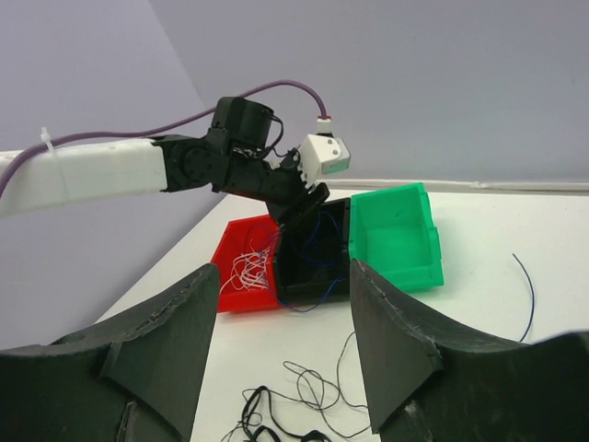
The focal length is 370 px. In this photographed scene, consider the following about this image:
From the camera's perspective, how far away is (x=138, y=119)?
0.783m

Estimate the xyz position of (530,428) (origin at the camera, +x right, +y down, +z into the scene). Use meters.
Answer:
(0.026, 0.023, 0.040)

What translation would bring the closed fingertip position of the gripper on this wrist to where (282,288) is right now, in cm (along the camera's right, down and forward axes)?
(-1.5, 7.8, 39.8)

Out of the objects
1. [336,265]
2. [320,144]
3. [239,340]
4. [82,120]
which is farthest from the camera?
[82,120]

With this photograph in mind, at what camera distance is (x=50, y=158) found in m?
0.328

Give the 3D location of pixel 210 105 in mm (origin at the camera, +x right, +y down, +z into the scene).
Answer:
(-226, -310, 952)

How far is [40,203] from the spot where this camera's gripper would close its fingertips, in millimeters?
296

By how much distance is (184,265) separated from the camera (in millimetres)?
781

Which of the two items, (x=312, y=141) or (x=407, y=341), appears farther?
(x=312, y=141)

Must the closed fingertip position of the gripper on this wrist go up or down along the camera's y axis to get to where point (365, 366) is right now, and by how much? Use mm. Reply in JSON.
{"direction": "down", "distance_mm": 27}

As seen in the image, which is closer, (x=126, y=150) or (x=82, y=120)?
(x=126, y=150)

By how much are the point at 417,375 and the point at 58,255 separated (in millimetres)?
782

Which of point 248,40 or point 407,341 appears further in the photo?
point 248,40

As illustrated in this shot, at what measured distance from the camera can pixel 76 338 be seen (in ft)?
0.245

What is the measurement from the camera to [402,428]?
0.078 metres

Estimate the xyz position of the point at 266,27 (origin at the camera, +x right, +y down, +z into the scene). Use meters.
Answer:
(-0.059, -0.388, 0.714)

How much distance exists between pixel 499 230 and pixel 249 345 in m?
0.421

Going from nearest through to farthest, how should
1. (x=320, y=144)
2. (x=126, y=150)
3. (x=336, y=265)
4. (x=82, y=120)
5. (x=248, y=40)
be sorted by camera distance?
(x=126, y=150), (x=320, y=144), (x=336, y=265), (x=82, y=120), (x=248, y=40)

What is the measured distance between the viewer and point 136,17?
75.7cm

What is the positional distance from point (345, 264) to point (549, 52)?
1.348 ft

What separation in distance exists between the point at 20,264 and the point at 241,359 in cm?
44.6

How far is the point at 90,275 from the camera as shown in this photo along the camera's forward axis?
73.6 cm

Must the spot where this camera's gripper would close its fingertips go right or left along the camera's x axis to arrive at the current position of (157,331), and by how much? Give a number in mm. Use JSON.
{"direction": "left", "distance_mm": 27}

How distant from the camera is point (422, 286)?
0.494m

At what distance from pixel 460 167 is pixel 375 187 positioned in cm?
18.2

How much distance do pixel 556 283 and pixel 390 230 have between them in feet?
0.830

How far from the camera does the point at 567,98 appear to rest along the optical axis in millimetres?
526
